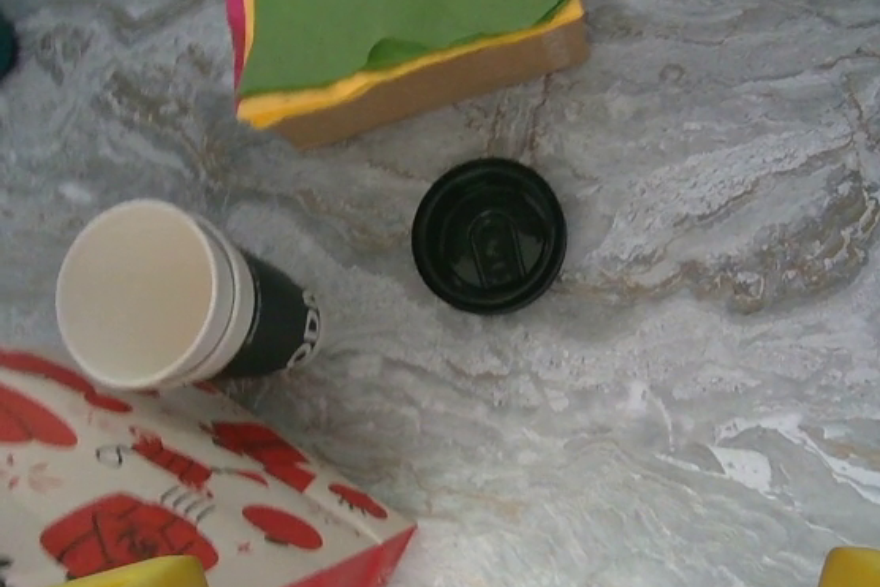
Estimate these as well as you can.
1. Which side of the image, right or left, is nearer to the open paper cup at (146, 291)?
left
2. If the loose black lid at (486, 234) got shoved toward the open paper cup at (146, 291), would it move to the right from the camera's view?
no
